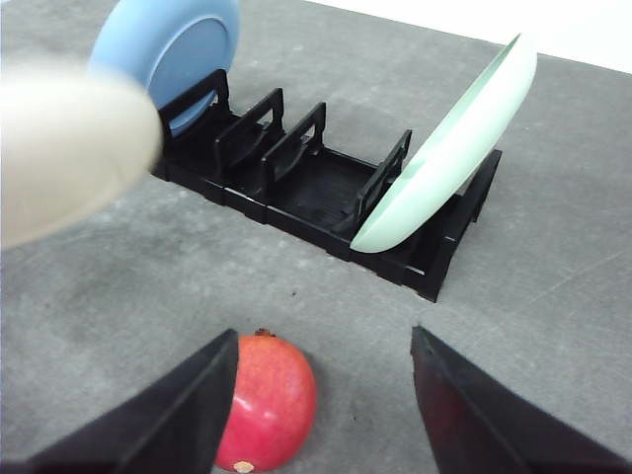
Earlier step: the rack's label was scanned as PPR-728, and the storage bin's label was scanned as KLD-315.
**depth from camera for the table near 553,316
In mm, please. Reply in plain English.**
It's 362 mm away.

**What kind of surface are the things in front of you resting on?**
A mottled grey tabletop

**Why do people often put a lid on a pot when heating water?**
A lid traps heat, so the water boils sooner and less energy is wasted.

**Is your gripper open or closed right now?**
Open

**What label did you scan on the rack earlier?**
PPR-728

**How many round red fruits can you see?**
There is one round red fruit.

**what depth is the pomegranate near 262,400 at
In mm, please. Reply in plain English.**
Roughly 249 mm.

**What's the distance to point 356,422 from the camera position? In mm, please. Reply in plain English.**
Close to 309 mm.

